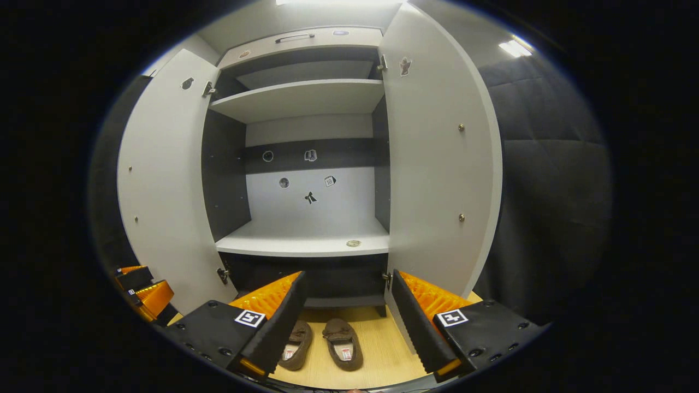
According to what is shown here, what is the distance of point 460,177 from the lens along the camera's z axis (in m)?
0.142

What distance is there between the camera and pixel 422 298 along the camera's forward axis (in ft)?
0.309

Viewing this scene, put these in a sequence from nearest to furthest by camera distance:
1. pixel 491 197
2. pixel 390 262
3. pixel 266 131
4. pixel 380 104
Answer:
pixel 491 197, pixel 390 262, pixel 380 104, pixel 266 131

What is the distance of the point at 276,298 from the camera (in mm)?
95

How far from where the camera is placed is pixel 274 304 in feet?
0.287

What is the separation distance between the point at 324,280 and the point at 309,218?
265 mm

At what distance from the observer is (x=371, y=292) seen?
0.447m

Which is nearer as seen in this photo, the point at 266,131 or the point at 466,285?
the point at 466,285

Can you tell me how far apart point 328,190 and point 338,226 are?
0.564 ft

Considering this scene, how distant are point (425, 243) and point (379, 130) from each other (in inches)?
16.50

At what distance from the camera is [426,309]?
0.081 metres

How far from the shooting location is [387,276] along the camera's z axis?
38.1 centimetres

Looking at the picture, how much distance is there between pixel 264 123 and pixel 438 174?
0.659 m

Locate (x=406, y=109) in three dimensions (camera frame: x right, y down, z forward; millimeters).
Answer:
(91, -167, 237)

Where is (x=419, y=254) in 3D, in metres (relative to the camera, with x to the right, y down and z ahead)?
(0.102, 0.090, 0.233)

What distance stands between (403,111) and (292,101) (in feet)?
1.171

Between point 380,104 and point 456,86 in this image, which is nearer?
point 456,86

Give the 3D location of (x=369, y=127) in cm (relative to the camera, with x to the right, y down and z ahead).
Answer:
(7.2, -31.1, 60.0)

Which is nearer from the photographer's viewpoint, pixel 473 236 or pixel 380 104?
pixel 473 236

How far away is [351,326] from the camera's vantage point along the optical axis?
41.1cm

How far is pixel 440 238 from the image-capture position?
0.179 m

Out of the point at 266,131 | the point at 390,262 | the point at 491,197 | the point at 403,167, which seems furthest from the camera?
the point at 266,131

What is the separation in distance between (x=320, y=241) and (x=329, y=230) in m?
0.084
